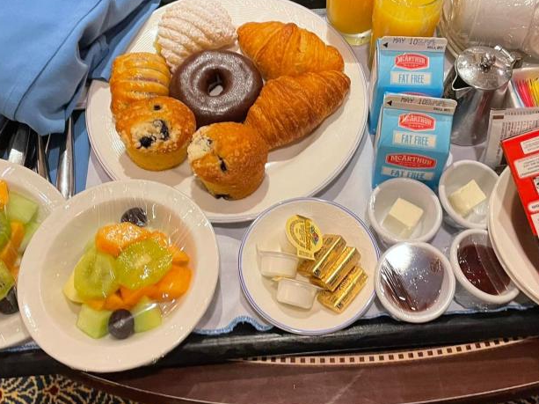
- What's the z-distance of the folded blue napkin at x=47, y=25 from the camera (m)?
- About 0.727 m.
